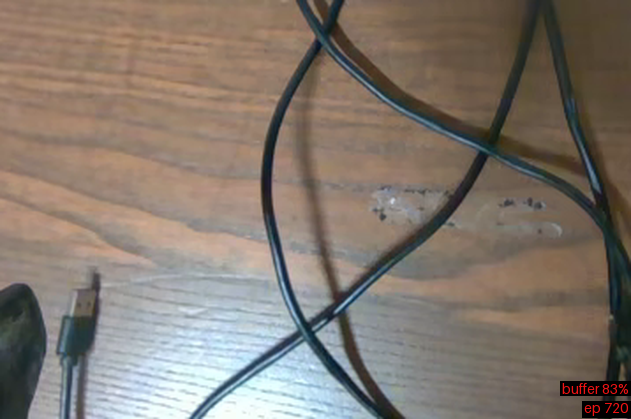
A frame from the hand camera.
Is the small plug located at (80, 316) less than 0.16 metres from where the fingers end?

nope

